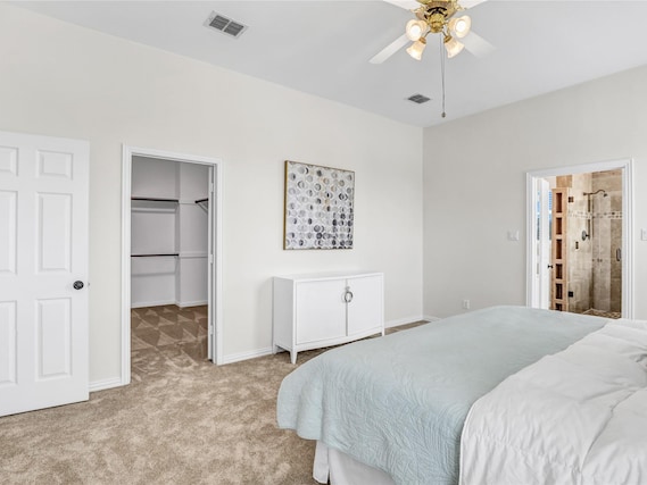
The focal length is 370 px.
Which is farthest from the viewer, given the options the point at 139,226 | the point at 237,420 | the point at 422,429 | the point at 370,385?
the point at 139,226

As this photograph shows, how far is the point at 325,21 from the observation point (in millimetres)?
2771

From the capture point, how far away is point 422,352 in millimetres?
1595

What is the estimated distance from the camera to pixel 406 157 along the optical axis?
5.16m

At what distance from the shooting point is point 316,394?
161 cm

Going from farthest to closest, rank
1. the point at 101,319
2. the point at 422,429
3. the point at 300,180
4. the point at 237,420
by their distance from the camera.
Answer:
the point at 300,180 > the point at 101,319 > the point at 237,420 > the point at 422,429

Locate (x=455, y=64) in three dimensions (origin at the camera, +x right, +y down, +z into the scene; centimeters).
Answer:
(123, -166, 338)

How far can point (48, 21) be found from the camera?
2.84 m

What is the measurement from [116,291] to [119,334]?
358 millimetres

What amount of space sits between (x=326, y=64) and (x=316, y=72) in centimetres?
20

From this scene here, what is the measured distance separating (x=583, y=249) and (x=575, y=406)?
226 inches

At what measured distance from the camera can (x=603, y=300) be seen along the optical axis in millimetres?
5573

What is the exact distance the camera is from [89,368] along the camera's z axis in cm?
295

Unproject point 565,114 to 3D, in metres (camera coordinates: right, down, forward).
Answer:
(2.61, -1.38, 3.86)

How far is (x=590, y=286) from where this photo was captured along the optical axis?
18.7ft

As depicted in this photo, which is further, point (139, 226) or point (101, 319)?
point (139, 226)

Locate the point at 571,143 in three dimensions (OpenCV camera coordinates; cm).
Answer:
(265, -105, 383)

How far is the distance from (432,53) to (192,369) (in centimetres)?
355

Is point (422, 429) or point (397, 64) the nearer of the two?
point (422, 429)

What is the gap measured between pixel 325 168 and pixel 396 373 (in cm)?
324

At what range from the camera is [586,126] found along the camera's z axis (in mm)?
3709

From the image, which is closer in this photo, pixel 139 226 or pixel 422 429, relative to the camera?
pixel 422 429

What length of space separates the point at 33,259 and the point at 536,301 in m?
4.78
